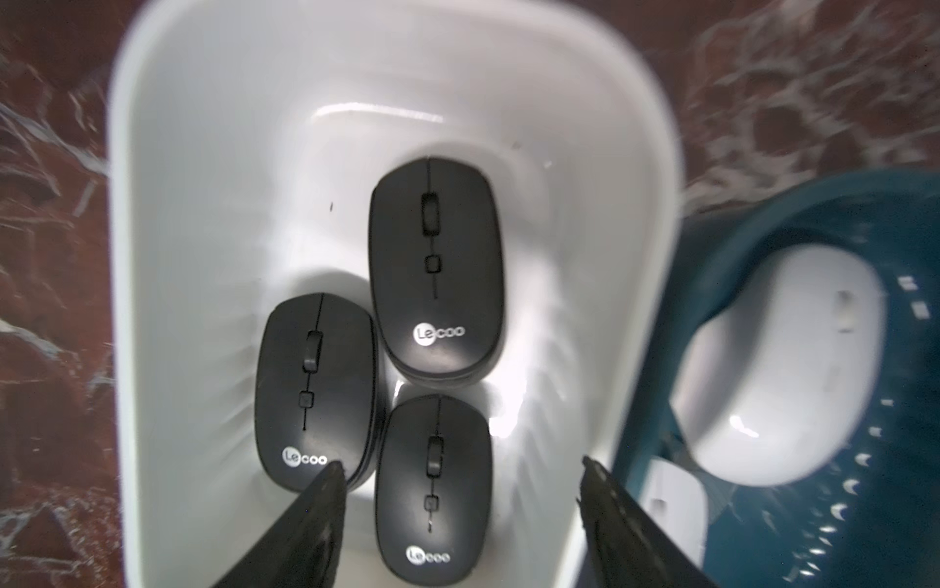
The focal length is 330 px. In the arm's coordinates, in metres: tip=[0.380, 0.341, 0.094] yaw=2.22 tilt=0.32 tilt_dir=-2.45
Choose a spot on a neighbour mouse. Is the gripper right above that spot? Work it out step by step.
Neighbour mouse: pixel (318, 403)
Where the gripper would land: (467, 373)
Error right in the picture ≈ -0.065 m
Error up in the picture ≈ -0.003 m
Picture right, in the arm's axes = (cos(yaw), sin(yaw)) = (cos(2.22), sin(2.22)) = (-0.605, 0.797)
Picture up, in the arm's axes = (-sin(yaw), cos(yaw)) = (-0.797, -0.605)
Move = error right · picture right + error up · picture up = -0.065 · (-0.605, 0.797) + (-0.003) · (-0.797, -0.605) = (0.042, -0.050) m
New position = tip + move = (0.380, 0.341) + (0.042, -0.050) = (0.422, 0.291) m
Length of the move = √(0.042² + (-0.050)²) = 0.065 m
Lined up (within 0.02 m)? 0.065 ≥ 0.02, so no
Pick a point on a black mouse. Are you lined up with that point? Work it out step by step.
Black mouse: pixel (435, 248)
Where the gripper would land: (467, 373)
Error right in the picture ≈ -0.013 m
Error up in the picture ≈ 0.061 m
Picture right, in the arm's axes = (cos(yaw), sin(yaw)) = (cos(2.22), sin(2.22)) = (-0.605, 0.797)
Picture up, in the arm's axes = (-sin(yaw), cos(yaw)) = (-0.797, -0.605)
Move = error right · picture right + error up · picture up = -0.013 · (-0.605, 0.797) + 0.061 · (-0.797, -0.605) = (-0.041, -0.047) m
New position = tip + move = (0.380, 0.341) + (-0.041, -0.047) = (0.339, 0.294) m
Length of the move = √((-0.041)² + (-0.047)²) = 0.062 m
Lined up (within 0.02 m)? 0.062 ≥ 0.02, so no
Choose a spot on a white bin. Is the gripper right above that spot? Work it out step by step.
White bin: pixel (272, 103)
Where the gripper would land: (467, 373)
Error right in the picture ≈ -0.077 m
Error up in the picture ≈ 0.114 m
Picture right, in the arm's axes = (cos(yaw), sin(yaw)) = (cos(2.22), sin(2.22)) = (-0.605, 0.797)
Picture up, in the arm's axes = (-sin(yaw), cos(yaw)) = (-0.797, -0.605)
Move = error right · picture right + error up · picture up = -0.077 · (-0.605, 0.797) + 0.114 · (-0.797, -0.605) = (-0.044, -0.130) m
New position = tip + move = (0.380, 0.341) + (-0.044, -0.130) = (0.336, 0.211) m
Length of the move = √((-0.044)² + (-0.130)²) = 0.137 m
Lined up (within 0.02 m)? 0.137 ≥ 0.02, so no
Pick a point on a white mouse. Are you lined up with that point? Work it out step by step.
White mouse: pixel (781, 362)
Where the gripper would land: (467, 373)
Error right in the picture ≈ 0.130 m
Error up in the picture ≈ 0.018 m
Picture right, in the arm's axes = (cos(yaw), sin(yaw)) = (cos(2.22), sin(2.22)) = (-0.605, 0.797)
Picture up, in the arm's axes = (-sin(yaw), cos(yaw)) = (-0.797, -0.605)
Move = error right · picture right + error up · picture up = 0.130 · (-0.605, 0.797) + 0.018 · (-0.797, -0.605) = (-0.093, 0.093) m
New position = tip + move = (0.380, 0.341) + (-0.093, 0.093) = (0.287, 0.434) m
Length of the move = √((-0.093)² + 0.093²) = 0.132 m
Lined up (within 0.02 m)? 0.132 ≥ 0.02, so no
